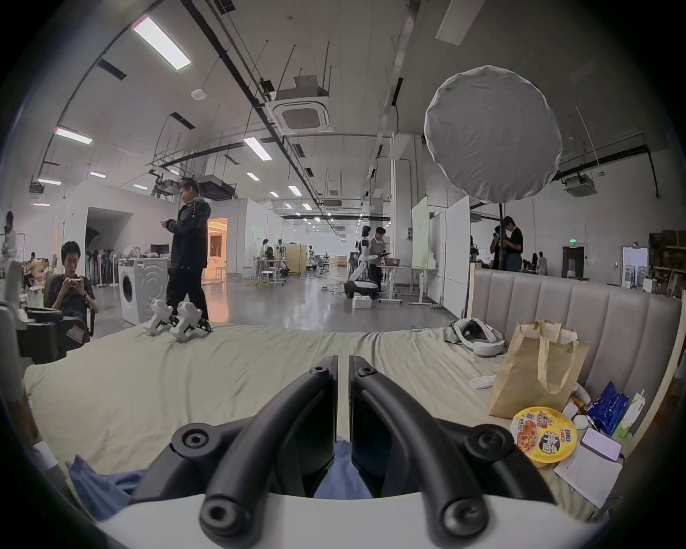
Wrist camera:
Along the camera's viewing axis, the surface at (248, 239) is 22 feet out.
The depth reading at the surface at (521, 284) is 2 feet.
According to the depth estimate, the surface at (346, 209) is 24 feet from the camera.
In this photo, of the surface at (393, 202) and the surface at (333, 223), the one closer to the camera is the surface at (393, 202).
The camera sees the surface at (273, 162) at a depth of 20 feet.
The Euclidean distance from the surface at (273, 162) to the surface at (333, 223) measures 10 feet.
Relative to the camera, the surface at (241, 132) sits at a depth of 14 feet.
